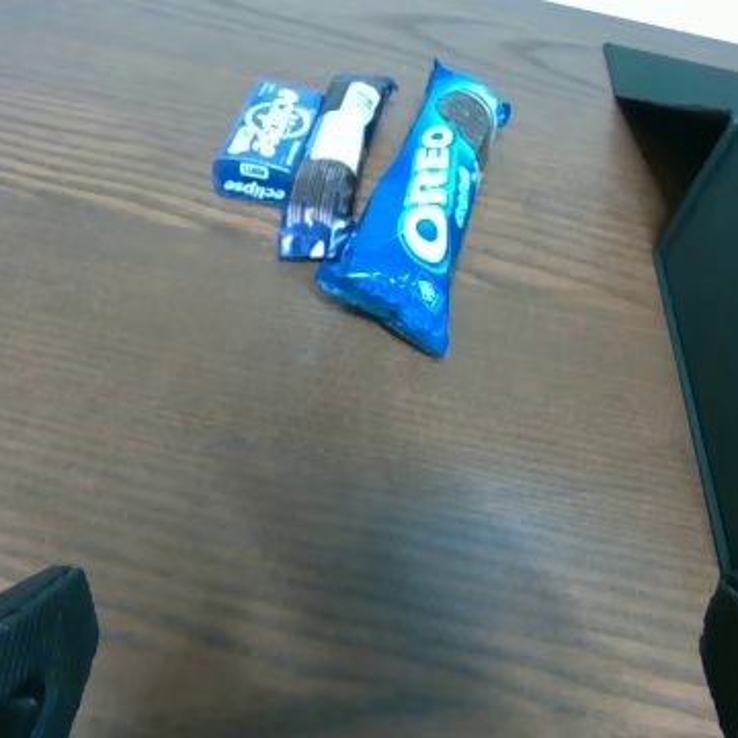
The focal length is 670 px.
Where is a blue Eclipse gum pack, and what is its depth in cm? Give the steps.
Position in the image: (255, 167)
Endpoints: (232, 130), (300, 154)
Apparent size = sqrt((300 - 232)^2 + (154 - 130)^2) = 72 px
Real size ≈ 3.6 cm
Depth = focal length * real size / apparent size = 670 * 3.6 / 72 = 33.5 cm
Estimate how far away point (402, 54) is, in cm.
44.1
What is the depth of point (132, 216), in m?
0.304
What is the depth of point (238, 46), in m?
0.413
